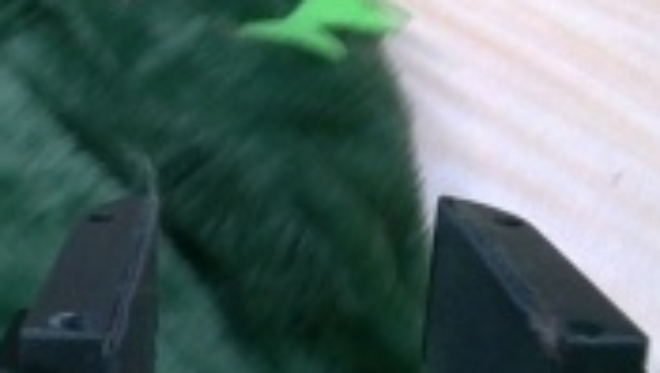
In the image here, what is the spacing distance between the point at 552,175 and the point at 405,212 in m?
0.05

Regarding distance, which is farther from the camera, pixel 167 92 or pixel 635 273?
pixel 635 273

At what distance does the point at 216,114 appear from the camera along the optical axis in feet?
0.49

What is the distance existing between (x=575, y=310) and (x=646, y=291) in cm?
11.1

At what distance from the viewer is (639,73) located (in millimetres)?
208

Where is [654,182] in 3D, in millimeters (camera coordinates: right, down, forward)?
(70, -1, 192)

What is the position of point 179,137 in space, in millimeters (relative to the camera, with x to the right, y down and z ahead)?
(-28, -9, 146)

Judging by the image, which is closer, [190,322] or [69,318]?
[69,318]

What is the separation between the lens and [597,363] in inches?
2.87

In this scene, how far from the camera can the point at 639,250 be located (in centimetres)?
18.4

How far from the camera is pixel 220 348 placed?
0.13 m

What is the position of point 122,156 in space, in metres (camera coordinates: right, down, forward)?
(-0.038, -0.006, 0.147)

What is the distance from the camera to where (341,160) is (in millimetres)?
152

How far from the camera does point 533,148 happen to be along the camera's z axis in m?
0.20

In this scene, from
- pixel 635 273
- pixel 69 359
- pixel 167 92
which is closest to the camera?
pixel 69 359

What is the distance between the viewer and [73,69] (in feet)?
0.52

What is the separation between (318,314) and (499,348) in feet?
0.21

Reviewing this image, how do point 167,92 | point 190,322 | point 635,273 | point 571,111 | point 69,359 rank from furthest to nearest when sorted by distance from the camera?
point 571,111, point 635,273, point 167,92, point 190,322, point 69,359

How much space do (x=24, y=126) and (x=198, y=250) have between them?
4.7cm

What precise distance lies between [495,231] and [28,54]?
4.39 inches

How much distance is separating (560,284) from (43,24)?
0.416ft

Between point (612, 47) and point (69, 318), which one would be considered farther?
point (612, 47)

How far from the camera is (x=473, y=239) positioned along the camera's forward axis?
0.09 m
